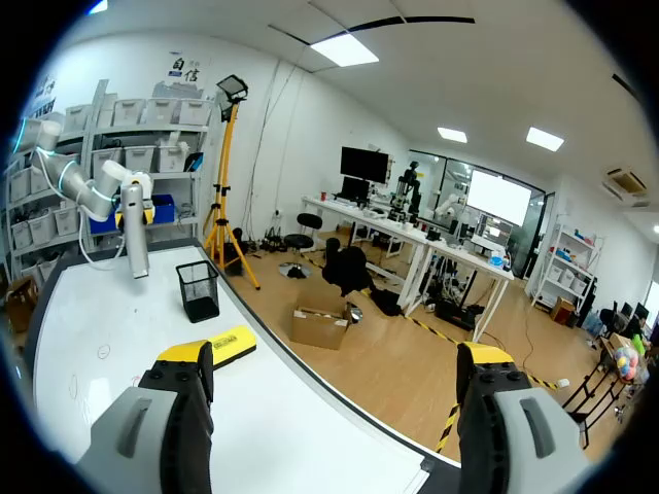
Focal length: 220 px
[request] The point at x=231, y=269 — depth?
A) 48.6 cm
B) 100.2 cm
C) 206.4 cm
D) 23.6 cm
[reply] C
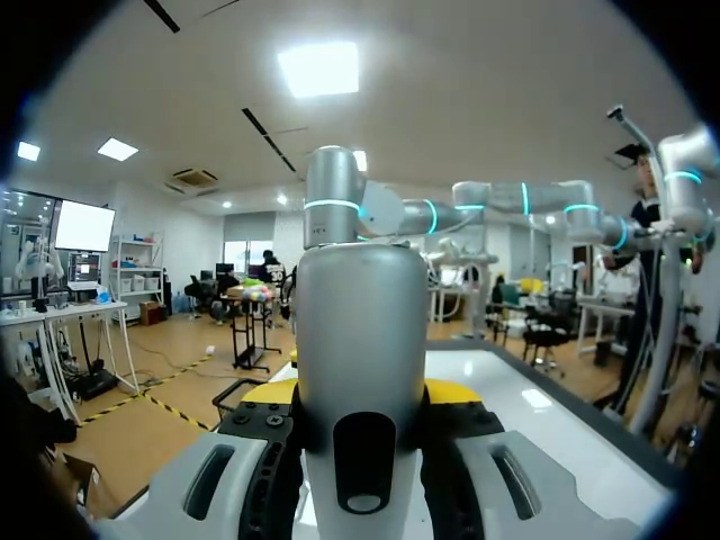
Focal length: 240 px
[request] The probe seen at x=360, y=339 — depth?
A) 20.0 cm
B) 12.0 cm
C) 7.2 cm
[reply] C
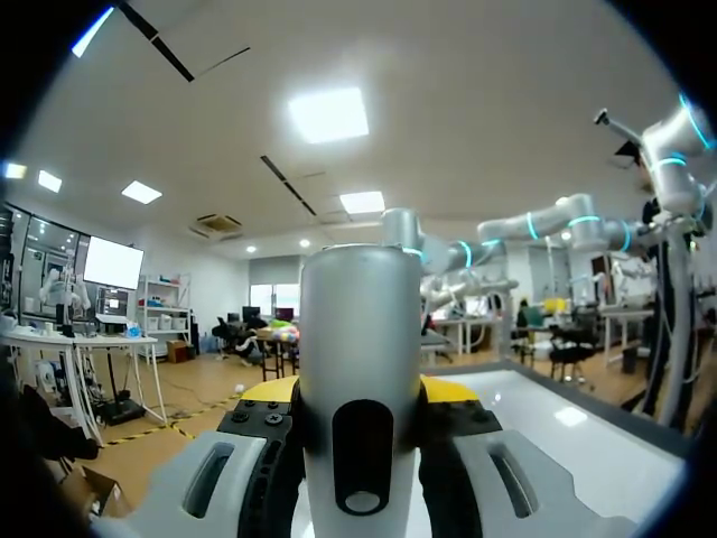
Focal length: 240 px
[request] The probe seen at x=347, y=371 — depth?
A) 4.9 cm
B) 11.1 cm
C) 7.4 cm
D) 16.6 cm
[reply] C
